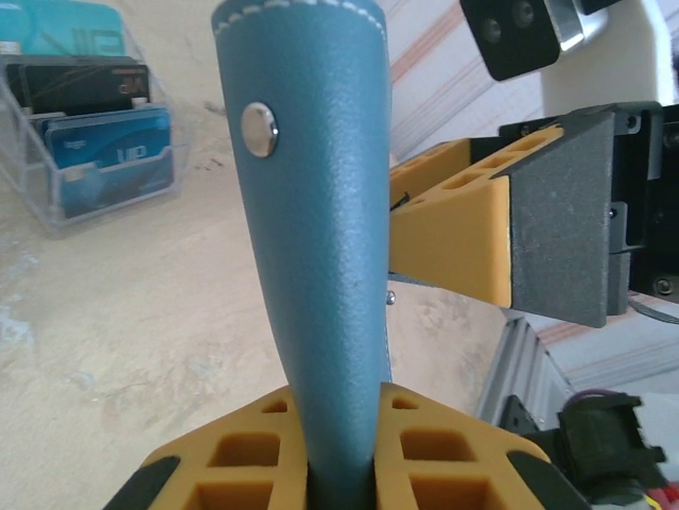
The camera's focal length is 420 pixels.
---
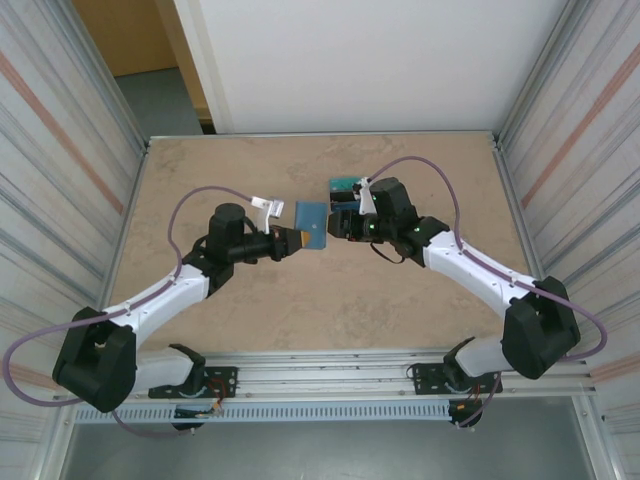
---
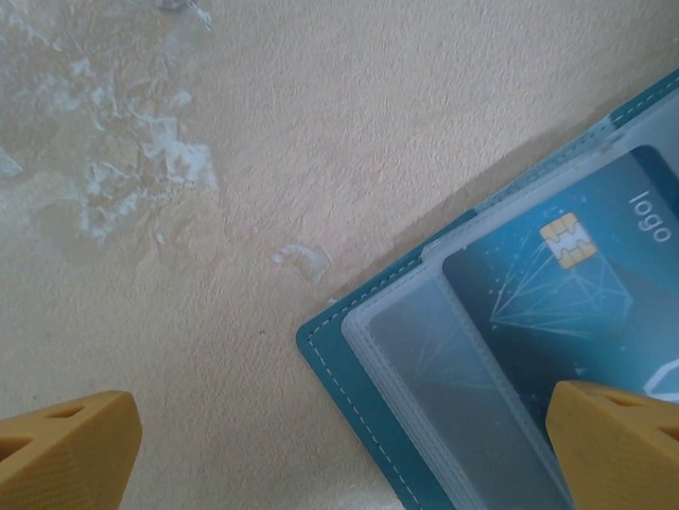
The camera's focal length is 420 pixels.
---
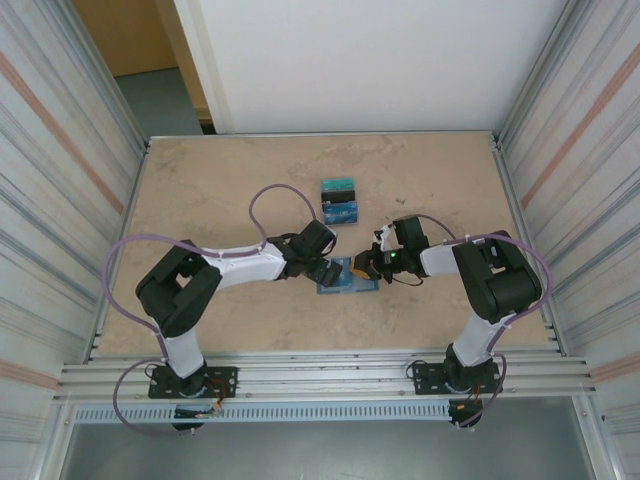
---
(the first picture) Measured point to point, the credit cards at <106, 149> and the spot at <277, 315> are 26 cm apart.
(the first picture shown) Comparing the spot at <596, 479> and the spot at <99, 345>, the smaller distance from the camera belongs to the spot at <99, 345>.
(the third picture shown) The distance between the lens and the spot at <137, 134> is 12 cm.
